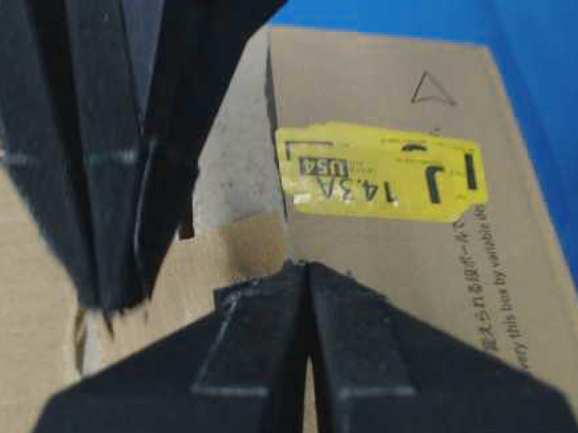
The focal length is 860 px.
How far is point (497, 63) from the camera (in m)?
0.441
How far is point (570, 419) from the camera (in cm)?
9.0
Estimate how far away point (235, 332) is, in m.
0.118
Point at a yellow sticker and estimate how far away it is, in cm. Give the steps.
Pixel: (339, 168)
Edge pixels: (280, 165), (484, 178)
Apparent size = √((484 − 280)² + (178 − 165)²) = 204 px
True size ≈ 5.9 cm
Distance = focal length × true size / apparent size = 860 × 5.9 / 204 = 24.9 cm
